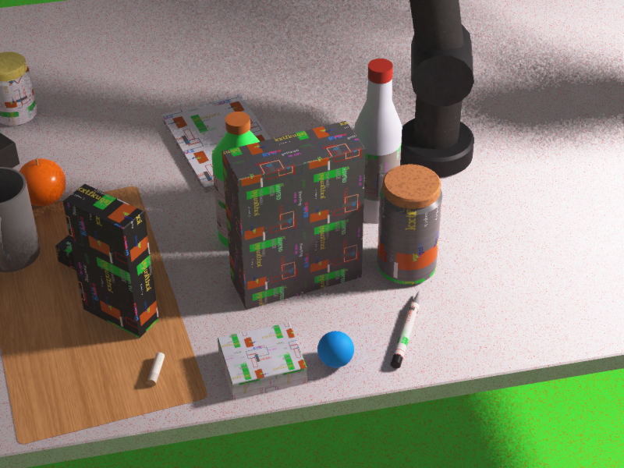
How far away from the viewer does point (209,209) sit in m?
roughly 1.62 m
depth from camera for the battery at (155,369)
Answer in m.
roughly 1.39 m
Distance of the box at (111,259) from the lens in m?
roughly 1.37 m
